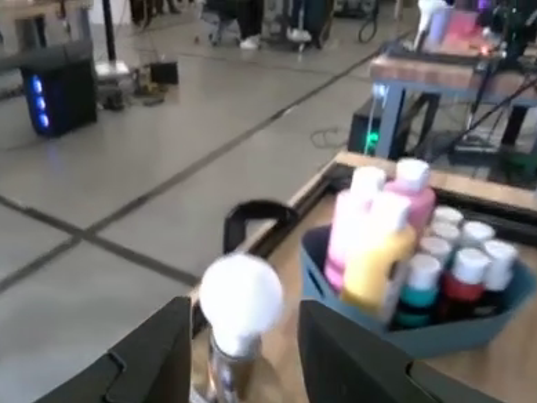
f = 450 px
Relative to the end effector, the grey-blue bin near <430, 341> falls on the right.
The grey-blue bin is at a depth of 41.5 centimetres.
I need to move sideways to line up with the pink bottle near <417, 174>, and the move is 18.3 centimetres right.
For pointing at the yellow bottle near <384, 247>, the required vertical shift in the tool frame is down.
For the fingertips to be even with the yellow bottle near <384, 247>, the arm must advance 24.8 centimetres.
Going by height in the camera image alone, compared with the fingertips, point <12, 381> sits lower.
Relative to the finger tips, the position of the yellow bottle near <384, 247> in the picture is higher.
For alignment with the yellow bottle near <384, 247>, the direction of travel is right.
